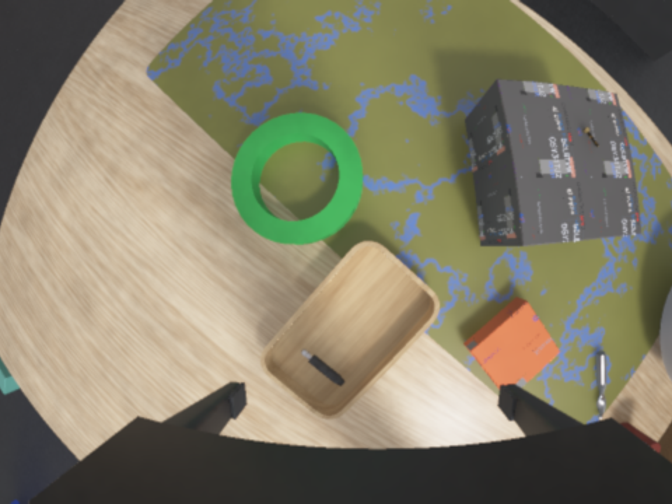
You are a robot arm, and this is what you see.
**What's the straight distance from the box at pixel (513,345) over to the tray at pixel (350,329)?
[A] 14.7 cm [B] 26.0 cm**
A

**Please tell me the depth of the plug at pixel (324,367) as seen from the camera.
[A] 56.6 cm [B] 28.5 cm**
B

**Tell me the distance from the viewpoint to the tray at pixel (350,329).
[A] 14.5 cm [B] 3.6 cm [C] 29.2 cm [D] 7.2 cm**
C

